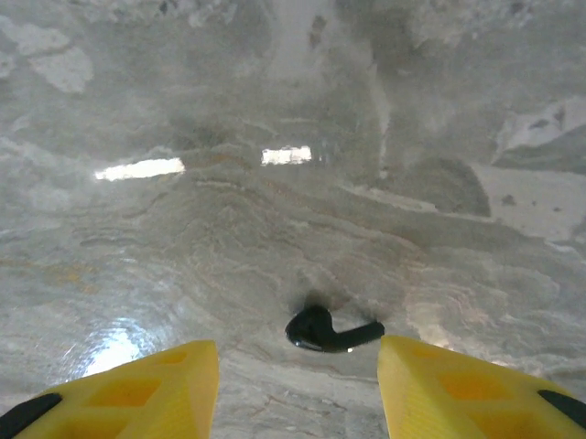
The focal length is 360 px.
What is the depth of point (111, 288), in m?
0.12
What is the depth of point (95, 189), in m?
0.09
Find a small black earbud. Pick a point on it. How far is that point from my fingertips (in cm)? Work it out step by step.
Where the fingertips would meet: at (298, 355), depth ≈ 9.3 cm
Small black earbud: at (330, 331), depth ≈ 11.6 cm
Forward = object depth − fingertip depth = 11.6 − 9.3 = 2.3 cm
Right of the fingertips ≈ 1.1 cm
Down from the fingertips ≈ 0.1 cm
Straight-line distance = √(forward² + right² + down²) = √(2.3² + 1.1² + 0.1²) = 2.6 cm
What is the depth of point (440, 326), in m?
0.12
